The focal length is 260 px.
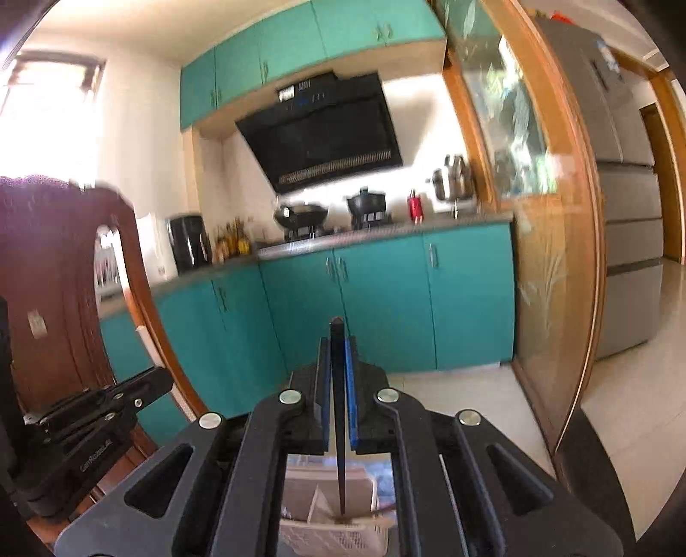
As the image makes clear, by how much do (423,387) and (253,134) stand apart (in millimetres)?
1716

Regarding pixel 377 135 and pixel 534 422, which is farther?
pixel 377 135

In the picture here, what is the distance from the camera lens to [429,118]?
4.589 ft

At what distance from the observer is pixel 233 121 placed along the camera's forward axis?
1532mm

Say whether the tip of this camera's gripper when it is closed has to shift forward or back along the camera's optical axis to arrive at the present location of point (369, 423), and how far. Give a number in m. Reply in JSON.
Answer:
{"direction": "back", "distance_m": 0.057}

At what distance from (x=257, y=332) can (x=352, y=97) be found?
52.69 inches

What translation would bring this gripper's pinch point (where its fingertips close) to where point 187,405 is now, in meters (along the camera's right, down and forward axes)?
(-0.236, 0.160, 0.196)

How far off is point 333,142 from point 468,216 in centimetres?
88.7

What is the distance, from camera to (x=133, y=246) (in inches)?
12.34

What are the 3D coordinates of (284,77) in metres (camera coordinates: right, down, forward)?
(-0.313, -1.152, 1.169)

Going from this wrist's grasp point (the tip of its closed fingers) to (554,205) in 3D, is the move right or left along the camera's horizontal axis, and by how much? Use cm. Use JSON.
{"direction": "right", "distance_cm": 67.7}

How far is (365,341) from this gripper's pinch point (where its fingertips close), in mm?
1207

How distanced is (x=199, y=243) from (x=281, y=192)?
716mm

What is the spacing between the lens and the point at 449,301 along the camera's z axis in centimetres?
113.8

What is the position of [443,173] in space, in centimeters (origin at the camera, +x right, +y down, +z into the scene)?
(58.7, -59.1, 132.6)

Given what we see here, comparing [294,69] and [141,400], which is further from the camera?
[294,69]

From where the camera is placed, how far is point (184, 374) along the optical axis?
1.123 feet

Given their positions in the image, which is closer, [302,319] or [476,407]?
[476,407]

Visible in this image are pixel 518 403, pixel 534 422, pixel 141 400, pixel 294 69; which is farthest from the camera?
pixel 294 69

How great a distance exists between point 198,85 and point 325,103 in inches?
38.22

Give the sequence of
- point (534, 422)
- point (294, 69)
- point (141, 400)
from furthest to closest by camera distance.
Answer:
1. point (294, 69)
2. point (534, 422)
3. point (141, 400)

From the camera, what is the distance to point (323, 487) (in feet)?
0.785

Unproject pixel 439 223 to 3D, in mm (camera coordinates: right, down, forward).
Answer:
(439, -238, 1077)

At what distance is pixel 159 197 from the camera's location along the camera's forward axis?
1225mm

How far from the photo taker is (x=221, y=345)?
1.013 metres

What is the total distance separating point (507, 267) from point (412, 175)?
823 millimetres

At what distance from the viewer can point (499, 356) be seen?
3.695ft
